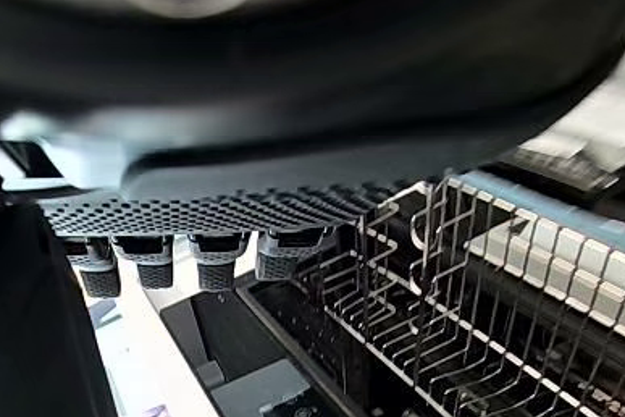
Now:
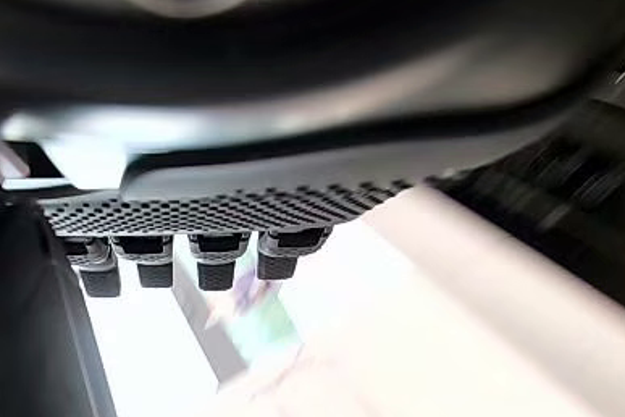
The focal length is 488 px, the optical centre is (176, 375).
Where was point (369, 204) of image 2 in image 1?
on the gripper
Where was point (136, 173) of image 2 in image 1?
on the gripper
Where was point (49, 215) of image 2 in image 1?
on the gripper
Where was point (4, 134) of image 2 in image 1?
on the gripper
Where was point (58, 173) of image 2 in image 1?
on the gripper
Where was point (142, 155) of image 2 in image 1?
on the gripper
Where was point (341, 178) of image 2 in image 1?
on the gripper
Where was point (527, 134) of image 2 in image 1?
on the gripper
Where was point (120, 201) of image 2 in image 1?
on the gripper
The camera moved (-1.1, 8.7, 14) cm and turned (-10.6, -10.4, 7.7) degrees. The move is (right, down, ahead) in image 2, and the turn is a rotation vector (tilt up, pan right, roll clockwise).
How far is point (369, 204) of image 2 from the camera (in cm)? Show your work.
Same point in image 1: it moves with the camera, so can't triangulate
Estimated depth: about 7.1 cm
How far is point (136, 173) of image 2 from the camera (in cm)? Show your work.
Same point in image 1: it moves with the camera, so can't triangulate
Estimated depth: about 6.2 cm
